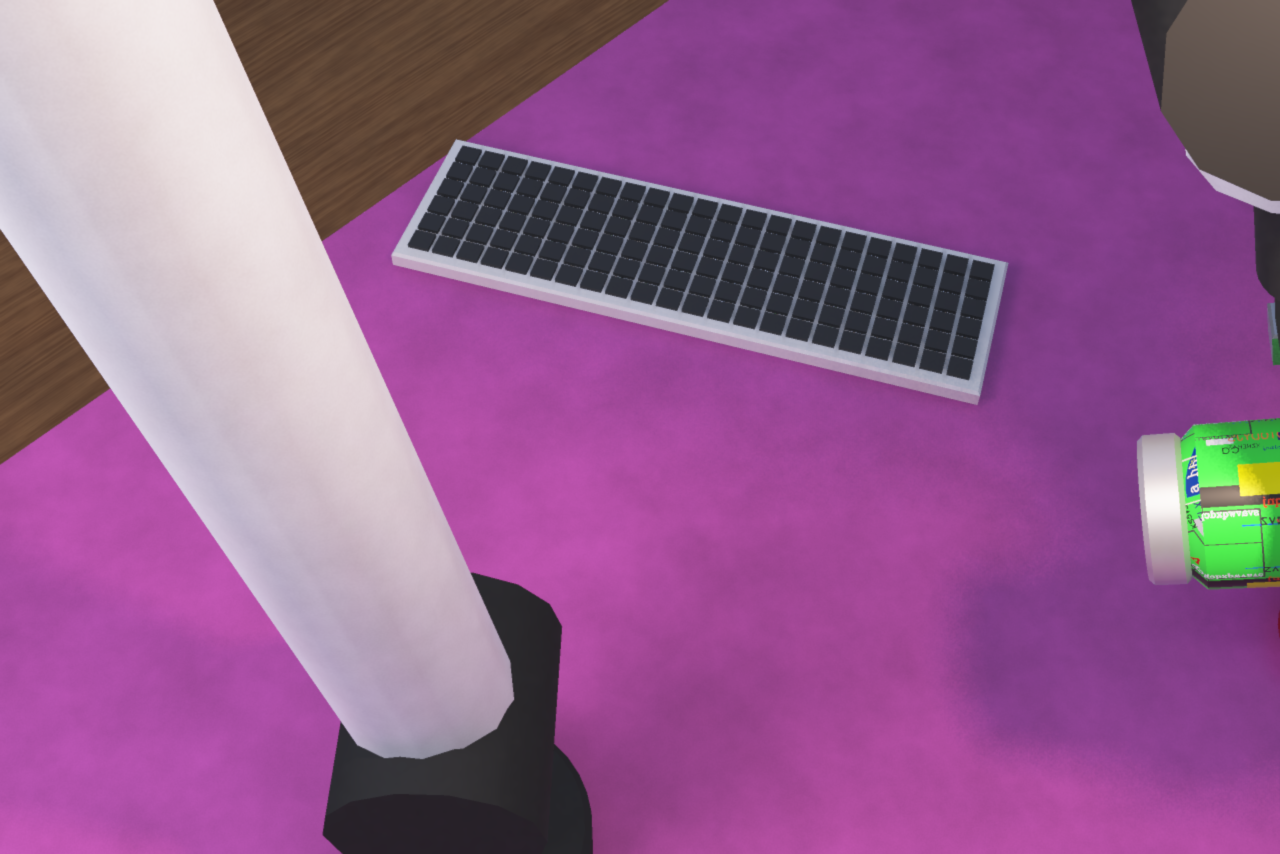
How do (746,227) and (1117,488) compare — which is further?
(746,227)

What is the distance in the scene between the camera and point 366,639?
21.74 inches

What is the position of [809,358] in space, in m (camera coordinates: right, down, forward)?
(0.119, -0.048, 1.028)

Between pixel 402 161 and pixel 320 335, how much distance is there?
1.759 meters

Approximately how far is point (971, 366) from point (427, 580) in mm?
564

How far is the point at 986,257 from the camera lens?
43.28 inches

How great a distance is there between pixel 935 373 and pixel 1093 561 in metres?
0.167

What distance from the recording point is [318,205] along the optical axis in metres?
2.096

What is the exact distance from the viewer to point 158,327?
40.6cm

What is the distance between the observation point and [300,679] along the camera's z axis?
2.905ft

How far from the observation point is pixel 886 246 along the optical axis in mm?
1082

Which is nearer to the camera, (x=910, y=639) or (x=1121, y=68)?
(x=910, y=639)

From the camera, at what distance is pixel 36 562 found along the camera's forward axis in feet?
3.059

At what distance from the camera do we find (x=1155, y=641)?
90.7cm

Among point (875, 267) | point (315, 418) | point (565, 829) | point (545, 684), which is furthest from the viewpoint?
point (875, 267)

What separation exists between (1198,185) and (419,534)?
2.724 ft

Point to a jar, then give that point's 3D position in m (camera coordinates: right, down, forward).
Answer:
(1212,504), at (0.198, 0.027, 0.509)

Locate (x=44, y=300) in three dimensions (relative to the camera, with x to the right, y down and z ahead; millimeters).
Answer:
(-803, -171, 1983)
